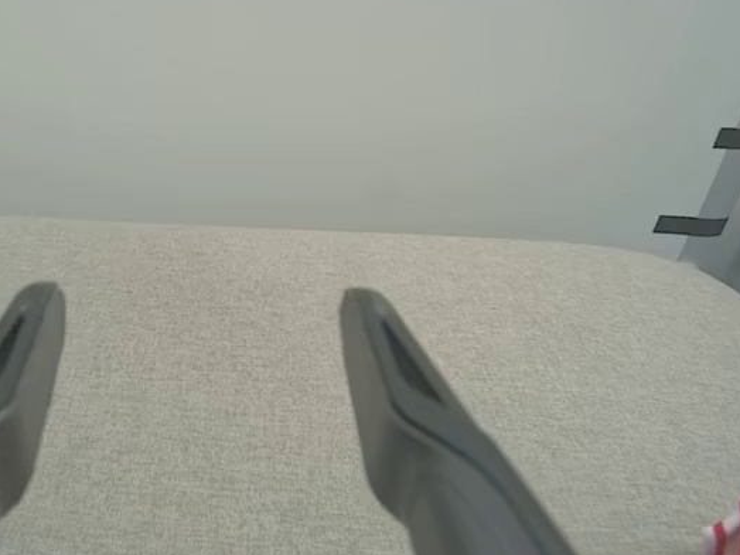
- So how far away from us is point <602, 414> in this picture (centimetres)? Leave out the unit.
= 38
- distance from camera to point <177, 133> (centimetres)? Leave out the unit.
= 65
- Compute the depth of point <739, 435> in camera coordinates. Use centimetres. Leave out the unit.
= 39
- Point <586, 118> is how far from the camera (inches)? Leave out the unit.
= 28
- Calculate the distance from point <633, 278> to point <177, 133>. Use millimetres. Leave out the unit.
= 401
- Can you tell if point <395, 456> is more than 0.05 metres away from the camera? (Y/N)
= Y
